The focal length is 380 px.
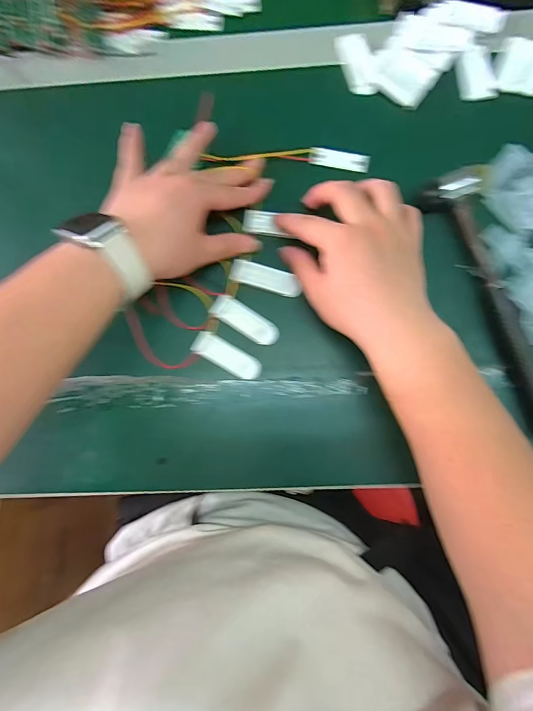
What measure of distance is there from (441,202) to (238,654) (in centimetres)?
36.6

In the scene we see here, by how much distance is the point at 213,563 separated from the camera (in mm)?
272

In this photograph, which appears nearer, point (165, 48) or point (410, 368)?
point (410, 368)

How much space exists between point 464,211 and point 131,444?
354 mm

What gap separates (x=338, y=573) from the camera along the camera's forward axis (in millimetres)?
291

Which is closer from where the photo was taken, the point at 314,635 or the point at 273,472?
the point at 314,635

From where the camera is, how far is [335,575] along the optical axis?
28.8cm

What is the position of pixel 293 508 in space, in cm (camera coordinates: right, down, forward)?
(2.7, 15.6, 38.1)

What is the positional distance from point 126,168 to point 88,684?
35.7 centimetres

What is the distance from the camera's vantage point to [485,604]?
254 mm

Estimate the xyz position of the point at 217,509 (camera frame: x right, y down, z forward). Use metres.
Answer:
(-0.050, 0.157, 0.380)

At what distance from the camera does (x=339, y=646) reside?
9.77 inches

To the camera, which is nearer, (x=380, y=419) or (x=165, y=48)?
(x=380, y=419)

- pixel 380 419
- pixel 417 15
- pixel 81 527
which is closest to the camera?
pixel 380 419

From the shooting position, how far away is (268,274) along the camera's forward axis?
1.138 feet

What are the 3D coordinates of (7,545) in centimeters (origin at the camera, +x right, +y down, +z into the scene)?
(-38.5, 28.2, 54.9)

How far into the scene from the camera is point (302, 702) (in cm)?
21.1

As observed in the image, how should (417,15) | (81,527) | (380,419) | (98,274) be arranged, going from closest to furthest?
(98,274)
(380,419)
(417,15)
(81,527)

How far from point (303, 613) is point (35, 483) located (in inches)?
9.55

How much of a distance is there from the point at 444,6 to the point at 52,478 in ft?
1.848

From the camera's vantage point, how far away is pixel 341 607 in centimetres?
27.0

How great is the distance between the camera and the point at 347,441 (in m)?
0.332

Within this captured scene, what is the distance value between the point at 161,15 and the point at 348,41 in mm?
195
